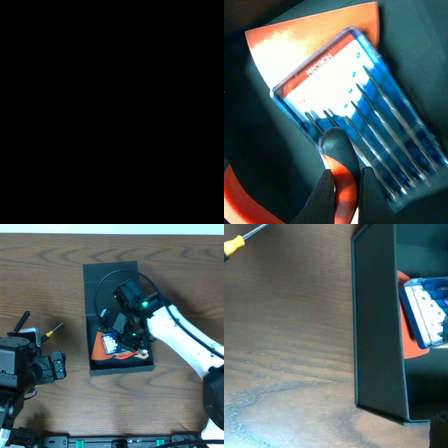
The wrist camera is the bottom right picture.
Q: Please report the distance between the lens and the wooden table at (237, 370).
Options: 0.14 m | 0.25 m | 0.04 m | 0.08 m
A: 0.25 m
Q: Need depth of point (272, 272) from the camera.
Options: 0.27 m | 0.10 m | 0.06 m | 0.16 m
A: 0.27 m
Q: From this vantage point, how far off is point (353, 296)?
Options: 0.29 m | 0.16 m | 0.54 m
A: 0.29 m
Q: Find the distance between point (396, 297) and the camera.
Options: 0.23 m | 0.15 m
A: 0.23 m
